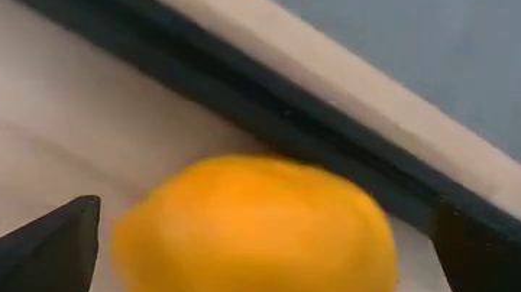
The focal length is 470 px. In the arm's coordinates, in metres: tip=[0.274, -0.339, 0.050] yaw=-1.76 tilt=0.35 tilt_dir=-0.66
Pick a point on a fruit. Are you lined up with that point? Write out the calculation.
Fruit: at (259, 260)
Going straight down, the gripper lands at: (265, 206)
Offset right in the picture: about -0.002 m
Offset up in the picture: about -0.013 m
Picture right, in the arm's axes = (cos(yaw), sin(yaw)) = (cos(-1.76), sin(-1.76)) = (-0.188, -0.982)
Picture up, in the arm's axes = (-sin(yaw), cos(yaw)) = (0.982, -0.188)
Move = offset right * picture right + offset up * picture up = -0.002 * (-0.188, -0.982) + (-0.013) * (0.982, -0.188) = (-0.012, 0.004) m
New position = tip + move = (0.274, -0.339) + (-0.012, 0.004) = (0.262, -0.335) m
Length of the move = sqrt((-0.012)^2 + 0.004^2) = 0.013 m
Lined up (within 0.02 m)? 0.013 < 0.02, so yes
